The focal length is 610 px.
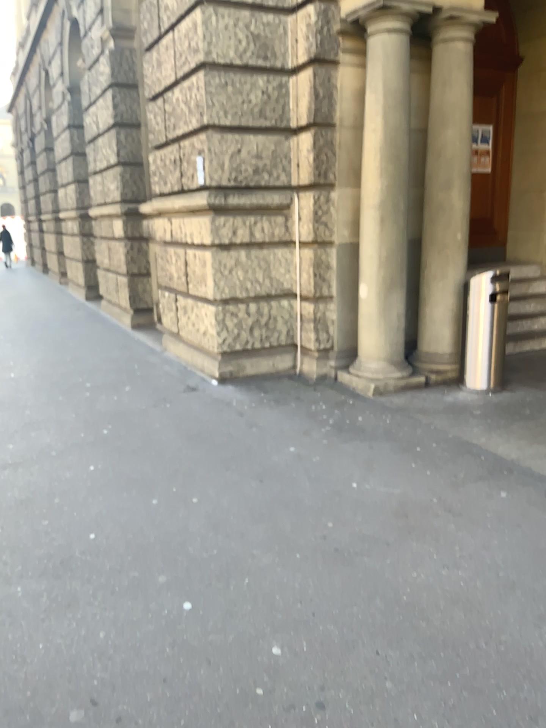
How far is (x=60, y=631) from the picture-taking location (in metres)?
2.35

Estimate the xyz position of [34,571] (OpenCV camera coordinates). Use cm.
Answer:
(-108, 98, 276)

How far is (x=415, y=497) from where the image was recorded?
3418 millimetres

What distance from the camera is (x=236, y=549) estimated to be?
2922 millimetres

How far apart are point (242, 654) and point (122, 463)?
1.98 metres

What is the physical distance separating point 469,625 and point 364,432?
2167 mm

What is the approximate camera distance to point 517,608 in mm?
2439

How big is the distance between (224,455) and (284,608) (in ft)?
5.55

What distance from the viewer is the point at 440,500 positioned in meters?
3.37

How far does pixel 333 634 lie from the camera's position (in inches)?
91.1

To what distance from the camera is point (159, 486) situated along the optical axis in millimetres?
3625

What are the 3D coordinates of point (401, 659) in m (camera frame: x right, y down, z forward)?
(0.46, 1.09, 2.18)

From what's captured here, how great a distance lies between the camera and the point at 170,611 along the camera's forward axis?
246 cm

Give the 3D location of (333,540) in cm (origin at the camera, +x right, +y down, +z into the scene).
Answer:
(30, 90, 299)

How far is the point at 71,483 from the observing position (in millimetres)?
3674

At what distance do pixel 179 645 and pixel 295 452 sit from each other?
77.6 inches

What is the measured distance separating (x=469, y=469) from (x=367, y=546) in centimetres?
115
